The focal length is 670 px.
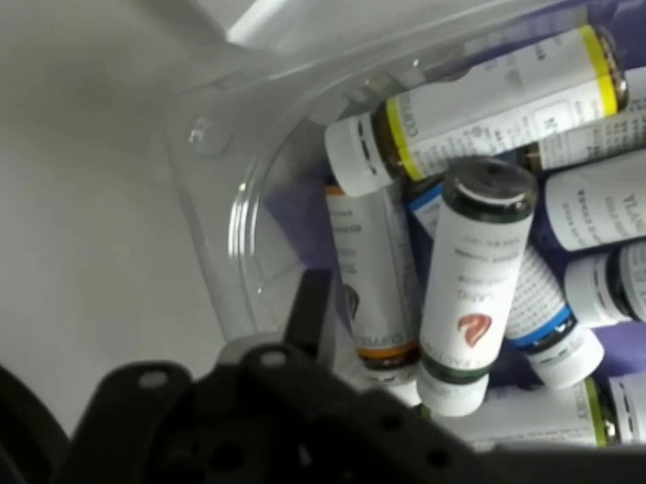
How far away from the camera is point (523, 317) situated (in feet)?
0.648

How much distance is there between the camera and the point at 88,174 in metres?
0.256

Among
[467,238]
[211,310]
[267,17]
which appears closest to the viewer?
[467,238]

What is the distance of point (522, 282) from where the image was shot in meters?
0.196

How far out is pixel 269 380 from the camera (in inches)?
4.39

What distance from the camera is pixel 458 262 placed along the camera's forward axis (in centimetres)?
17.1

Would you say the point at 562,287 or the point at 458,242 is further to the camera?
the point at 562,287

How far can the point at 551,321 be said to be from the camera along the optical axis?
196mm

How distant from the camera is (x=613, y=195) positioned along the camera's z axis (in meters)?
0.177

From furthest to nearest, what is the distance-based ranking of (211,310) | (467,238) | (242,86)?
(211,310)
(242,86)
(467,238)

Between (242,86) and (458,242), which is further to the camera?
(242,86)

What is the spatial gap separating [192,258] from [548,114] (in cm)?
14.1

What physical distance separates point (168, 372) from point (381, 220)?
0.106 metres

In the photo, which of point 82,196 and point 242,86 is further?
point 82,196

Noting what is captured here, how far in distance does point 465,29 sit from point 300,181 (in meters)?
0.075

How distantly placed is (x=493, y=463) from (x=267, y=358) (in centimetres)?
4.6

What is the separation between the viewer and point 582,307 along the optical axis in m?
0.196

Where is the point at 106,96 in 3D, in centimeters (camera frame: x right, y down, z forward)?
(-7.6, -5.2, 24.7)

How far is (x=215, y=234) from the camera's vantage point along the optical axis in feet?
0.811

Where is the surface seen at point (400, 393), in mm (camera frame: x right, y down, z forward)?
(25, 49, 217)

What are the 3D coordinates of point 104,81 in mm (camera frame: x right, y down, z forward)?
(-77, -57, 246)

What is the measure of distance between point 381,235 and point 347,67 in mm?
58

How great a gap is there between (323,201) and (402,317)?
0.163 feet
